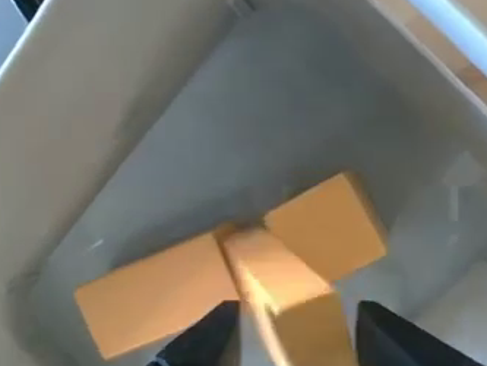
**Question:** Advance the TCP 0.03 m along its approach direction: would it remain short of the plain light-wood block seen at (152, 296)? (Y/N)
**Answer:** Y

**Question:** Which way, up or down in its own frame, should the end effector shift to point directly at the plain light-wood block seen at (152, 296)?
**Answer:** down

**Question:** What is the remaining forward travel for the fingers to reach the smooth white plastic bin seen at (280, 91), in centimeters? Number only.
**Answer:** 8.6

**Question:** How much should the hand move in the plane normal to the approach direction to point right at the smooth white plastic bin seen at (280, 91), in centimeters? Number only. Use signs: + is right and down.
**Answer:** [-0.4, -4.8]

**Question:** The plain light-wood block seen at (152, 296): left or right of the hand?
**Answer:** left

